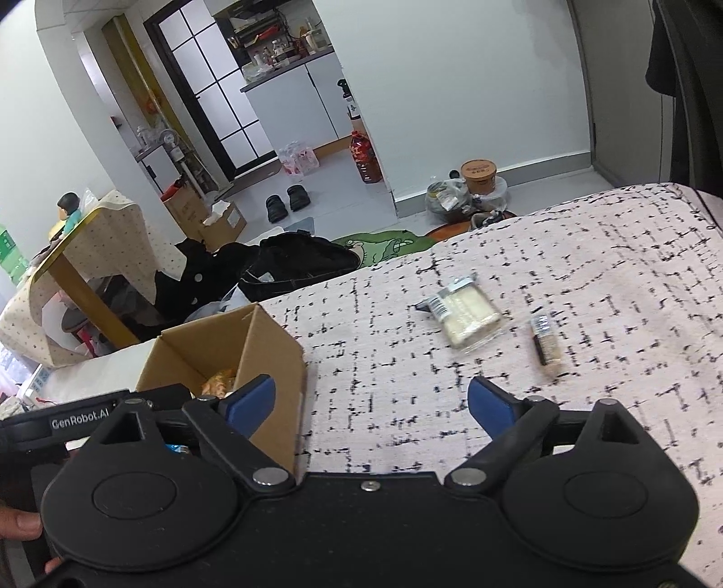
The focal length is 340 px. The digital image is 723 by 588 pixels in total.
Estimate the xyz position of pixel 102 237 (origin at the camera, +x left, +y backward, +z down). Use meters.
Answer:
(0.959, -0.913, -0.218)

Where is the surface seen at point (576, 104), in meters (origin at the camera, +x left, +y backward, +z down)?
(-0.843, -1.022, -0.791)

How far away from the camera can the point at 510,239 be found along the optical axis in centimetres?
36.8

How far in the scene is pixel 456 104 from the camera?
1.104m

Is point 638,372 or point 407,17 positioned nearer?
point 638,372

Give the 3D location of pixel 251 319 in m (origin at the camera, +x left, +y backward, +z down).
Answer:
(0.115, -0.313, 0.020)

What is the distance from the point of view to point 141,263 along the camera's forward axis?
1.010 metres

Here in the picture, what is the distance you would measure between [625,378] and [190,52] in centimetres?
341.4

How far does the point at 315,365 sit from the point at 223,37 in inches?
120.29

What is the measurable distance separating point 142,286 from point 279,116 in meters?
1.698

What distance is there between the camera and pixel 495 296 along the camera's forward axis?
0.324 meters

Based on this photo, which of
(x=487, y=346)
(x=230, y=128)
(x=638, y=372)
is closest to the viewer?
(x=638, y=372)

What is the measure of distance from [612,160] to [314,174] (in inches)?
70.51

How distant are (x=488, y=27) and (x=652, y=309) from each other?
3.908 ft

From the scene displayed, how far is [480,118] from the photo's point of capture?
113.3 cm

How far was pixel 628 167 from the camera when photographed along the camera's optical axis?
0.920 metres

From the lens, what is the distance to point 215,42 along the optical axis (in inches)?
80.26

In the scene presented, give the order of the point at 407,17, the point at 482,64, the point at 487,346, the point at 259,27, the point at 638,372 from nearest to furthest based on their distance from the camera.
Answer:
the point at 638,372 < the point at 487,346 < the point at 407,17 < the point at 482,64 < the point at 259,27

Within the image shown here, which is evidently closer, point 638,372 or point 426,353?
point 638,372

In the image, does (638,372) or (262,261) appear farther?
(262,261)

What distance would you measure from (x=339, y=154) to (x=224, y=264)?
130.0cm

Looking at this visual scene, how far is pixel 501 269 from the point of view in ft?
1.137

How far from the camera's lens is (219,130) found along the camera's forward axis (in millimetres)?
2639
